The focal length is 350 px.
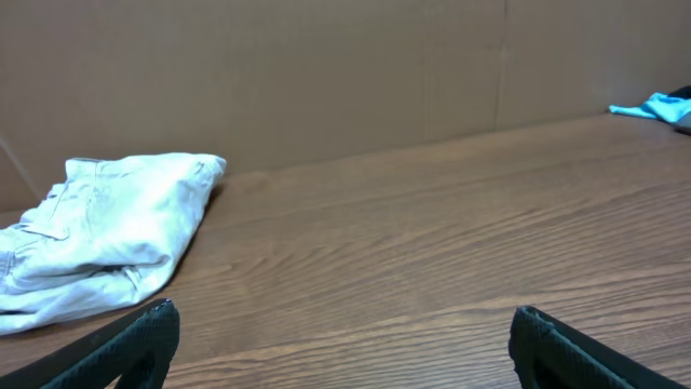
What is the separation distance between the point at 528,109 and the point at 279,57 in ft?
1.510

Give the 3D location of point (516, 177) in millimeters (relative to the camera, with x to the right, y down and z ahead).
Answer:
(241, -25, 496)

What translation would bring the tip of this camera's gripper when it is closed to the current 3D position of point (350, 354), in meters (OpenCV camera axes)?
(0.004, 0.093, 0.184)

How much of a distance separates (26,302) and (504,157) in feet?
2.054

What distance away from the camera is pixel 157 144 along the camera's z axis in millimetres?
569

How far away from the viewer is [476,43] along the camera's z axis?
0.577m

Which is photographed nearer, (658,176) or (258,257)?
(258,257)

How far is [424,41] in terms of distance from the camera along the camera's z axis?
21.98 inches

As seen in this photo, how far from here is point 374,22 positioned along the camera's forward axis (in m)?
0.530

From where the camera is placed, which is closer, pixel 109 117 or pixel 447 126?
pixel 109 117

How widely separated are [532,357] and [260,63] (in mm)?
538

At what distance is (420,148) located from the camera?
623 mm

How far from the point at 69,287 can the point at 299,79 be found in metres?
0.400

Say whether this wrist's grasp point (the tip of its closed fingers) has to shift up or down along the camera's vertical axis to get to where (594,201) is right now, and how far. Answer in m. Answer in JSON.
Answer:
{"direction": "up", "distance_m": 0.027}

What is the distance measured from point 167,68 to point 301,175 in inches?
9.99

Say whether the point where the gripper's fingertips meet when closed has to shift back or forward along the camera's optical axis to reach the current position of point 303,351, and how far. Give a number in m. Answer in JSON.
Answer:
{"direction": "forward", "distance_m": 0.192}

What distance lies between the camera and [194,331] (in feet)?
1.043

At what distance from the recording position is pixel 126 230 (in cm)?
37.1

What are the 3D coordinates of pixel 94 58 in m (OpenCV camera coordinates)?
(-0.360, -0.195, 0.495)

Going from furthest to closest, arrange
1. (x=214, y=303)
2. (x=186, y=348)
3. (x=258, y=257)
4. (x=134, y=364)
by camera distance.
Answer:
1. (x=258, y=257)
2. (x=214, y=303)
3. (x=186, y=348)
4. (x=134, y=364)

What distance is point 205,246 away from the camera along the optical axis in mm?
431

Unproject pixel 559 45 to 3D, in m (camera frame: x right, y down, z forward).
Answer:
(0.371, -0.261, 0.605)

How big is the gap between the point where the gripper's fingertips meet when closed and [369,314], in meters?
0.229

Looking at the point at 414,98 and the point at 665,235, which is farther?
the point at 414,98

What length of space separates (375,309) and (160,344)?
25.1 centimetres

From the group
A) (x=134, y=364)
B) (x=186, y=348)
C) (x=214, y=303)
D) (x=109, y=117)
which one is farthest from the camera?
(x=109, y=117)

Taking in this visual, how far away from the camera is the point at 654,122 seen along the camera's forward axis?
0.607 metres
